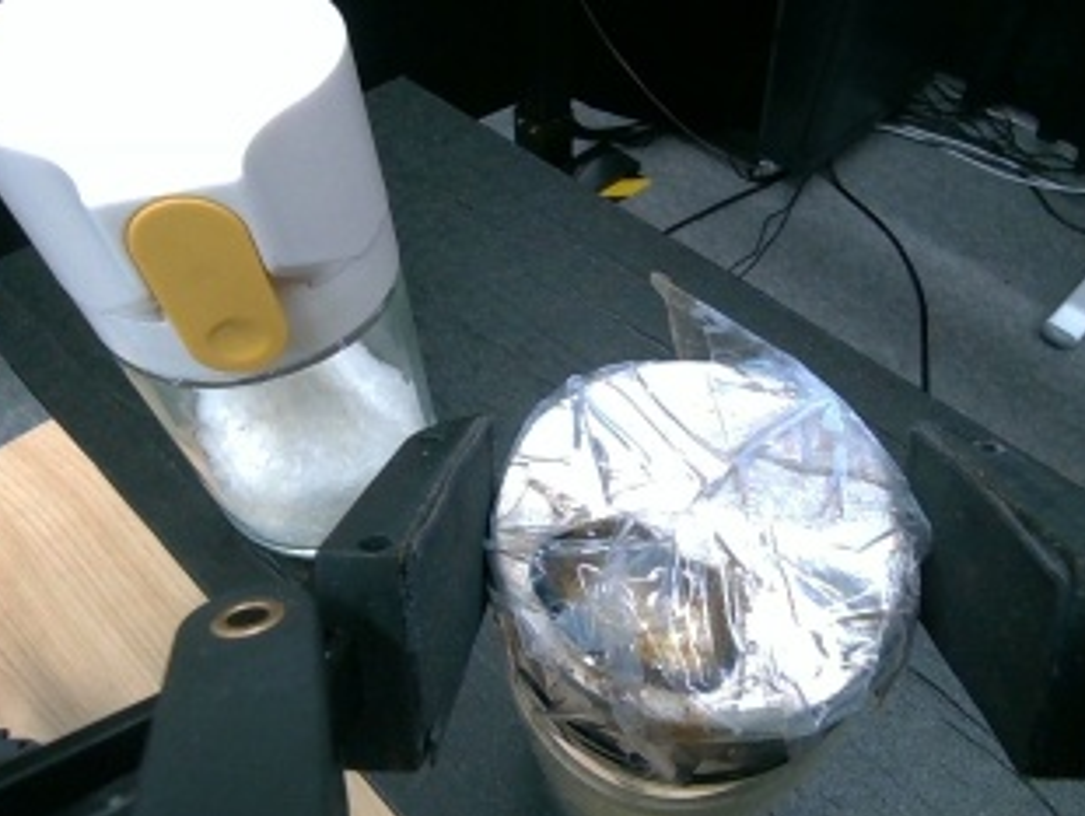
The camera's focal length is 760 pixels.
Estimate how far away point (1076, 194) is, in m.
1.702
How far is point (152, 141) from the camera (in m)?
0.103
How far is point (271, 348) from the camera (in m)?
0.124
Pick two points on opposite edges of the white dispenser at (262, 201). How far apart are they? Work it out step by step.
True size ≈ 5.9 cm
Edges: (90, 320), (370, 128)
Size in pixels = sqrt((370 - 90)^2 + (320 - 128)^2) = 340 px
